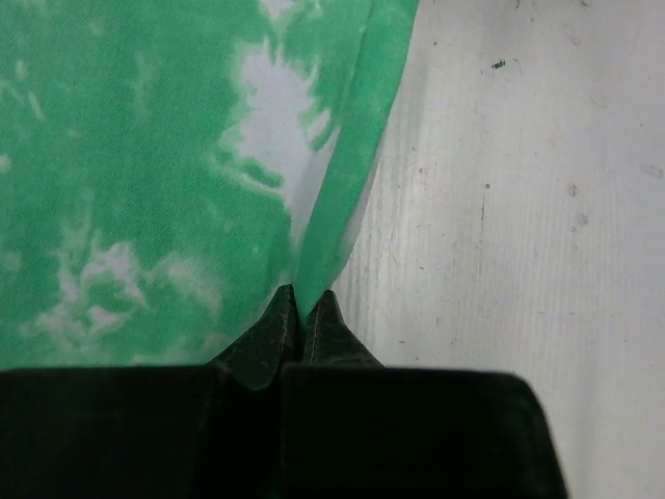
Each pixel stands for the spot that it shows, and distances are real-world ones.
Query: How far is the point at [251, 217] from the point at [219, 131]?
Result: Around 0.037 m.
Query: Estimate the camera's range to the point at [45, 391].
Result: Around 0.034 m.
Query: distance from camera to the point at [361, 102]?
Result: Around 0.171 m.
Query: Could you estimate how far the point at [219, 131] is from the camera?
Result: Around 0.163 m.
